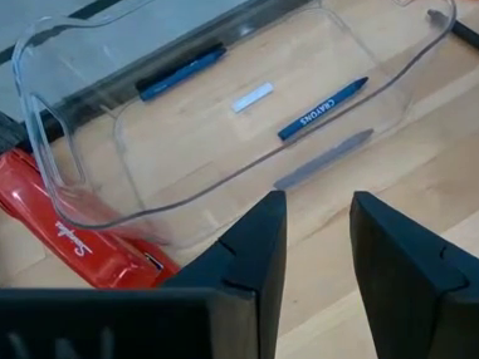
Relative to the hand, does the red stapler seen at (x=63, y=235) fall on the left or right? left
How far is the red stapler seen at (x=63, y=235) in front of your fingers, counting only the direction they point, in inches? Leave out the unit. 4.9
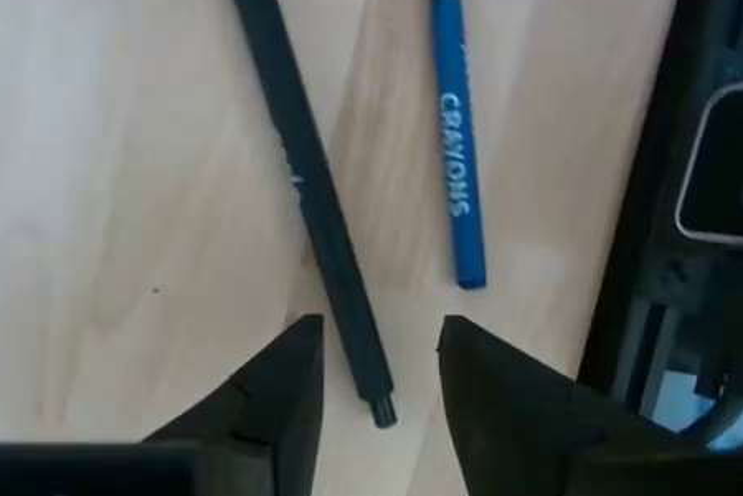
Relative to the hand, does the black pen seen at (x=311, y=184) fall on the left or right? left
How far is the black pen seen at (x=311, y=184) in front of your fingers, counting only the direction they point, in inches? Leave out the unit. 1.4
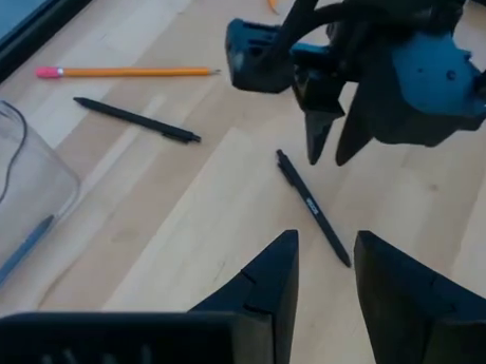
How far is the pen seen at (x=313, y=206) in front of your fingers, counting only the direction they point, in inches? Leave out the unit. 9.2
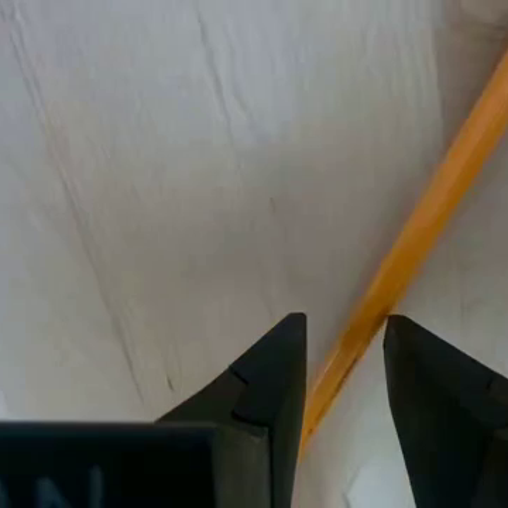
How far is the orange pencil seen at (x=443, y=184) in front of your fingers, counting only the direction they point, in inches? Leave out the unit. 0.2
